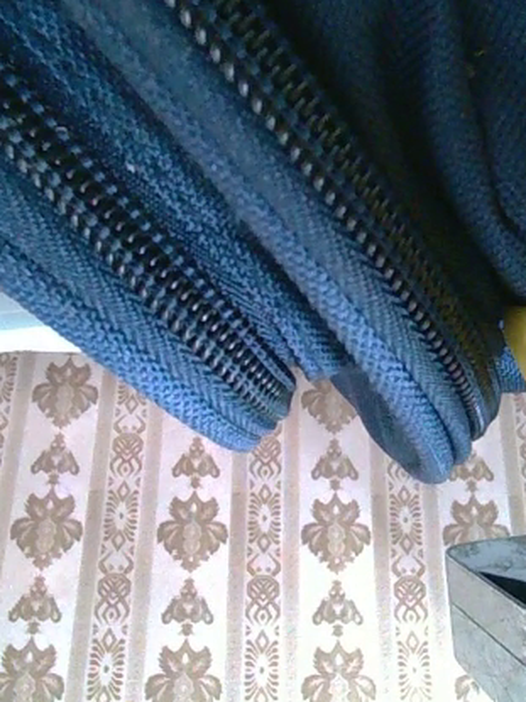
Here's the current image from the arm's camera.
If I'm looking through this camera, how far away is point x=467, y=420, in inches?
Approx. 3.2 in
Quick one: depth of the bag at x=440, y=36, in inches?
Approx. 2.3 in
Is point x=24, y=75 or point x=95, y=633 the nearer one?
Point x=24, y=75
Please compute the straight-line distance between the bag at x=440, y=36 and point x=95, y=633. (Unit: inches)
Approx. 26.1 in
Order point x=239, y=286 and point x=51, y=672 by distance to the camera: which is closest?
Point x=239, y=286
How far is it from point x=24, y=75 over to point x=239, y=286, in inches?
Approx. 1.2 in
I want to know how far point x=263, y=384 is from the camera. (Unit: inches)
Approx. 3.2 in
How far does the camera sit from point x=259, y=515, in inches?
Approx. 26.4 in
